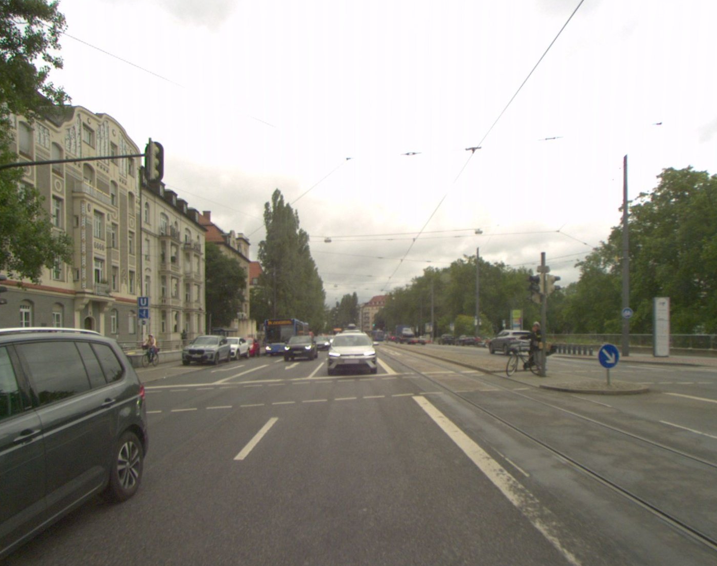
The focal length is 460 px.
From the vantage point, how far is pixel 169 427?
823 centimetres

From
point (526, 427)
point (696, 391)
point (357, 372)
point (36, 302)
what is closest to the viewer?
point (526, 427)

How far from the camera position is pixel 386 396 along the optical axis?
442 inches

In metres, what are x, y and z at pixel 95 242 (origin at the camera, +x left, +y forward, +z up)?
(20.39, 35.86, 2.97)

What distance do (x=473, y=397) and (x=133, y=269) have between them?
40815 millimetres

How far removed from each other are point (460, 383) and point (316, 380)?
4.86m

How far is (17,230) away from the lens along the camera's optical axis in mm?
11392

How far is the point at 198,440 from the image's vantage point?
7200 mm

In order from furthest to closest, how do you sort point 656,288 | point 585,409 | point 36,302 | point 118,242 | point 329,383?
point 656,288
point 118,242
point 36,302
point 329,383
point 585,409

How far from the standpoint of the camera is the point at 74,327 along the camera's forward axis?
3366cm

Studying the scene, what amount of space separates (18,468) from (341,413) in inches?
267

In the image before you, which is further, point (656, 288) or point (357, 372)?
point (656, 288)

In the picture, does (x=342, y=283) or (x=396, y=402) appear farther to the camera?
(x=342, y=283)

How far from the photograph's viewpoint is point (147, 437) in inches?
297

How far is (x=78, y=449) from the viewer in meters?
3.43

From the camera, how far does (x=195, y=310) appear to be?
57.1 meters

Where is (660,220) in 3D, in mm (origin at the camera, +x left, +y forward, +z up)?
(-40792, 65867, 8097)

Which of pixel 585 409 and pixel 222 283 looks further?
pixel 222 283

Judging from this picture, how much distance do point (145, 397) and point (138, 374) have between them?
8099 millimetres

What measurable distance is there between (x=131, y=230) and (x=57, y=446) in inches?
1789

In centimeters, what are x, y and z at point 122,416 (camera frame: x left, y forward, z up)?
(227, 428, -128)

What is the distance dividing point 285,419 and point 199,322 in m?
57.6

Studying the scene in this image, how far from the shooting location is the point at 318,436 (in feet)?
23.7
